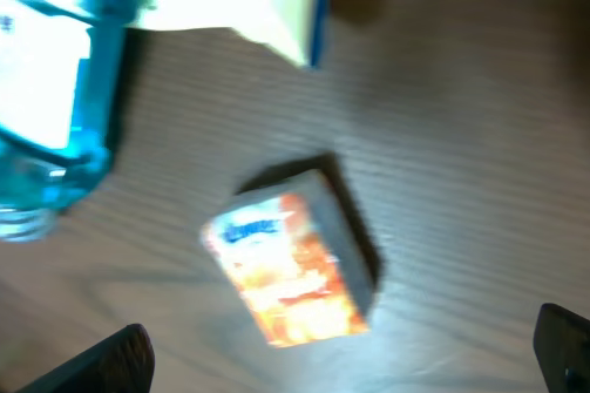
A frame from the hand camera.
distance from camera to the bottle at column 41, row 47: 0.136 meters
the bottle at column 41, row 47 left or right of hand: Left
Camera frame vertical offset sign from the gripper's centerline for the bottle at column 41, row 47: Up
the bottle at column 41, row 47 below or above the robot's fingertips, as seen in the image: Above
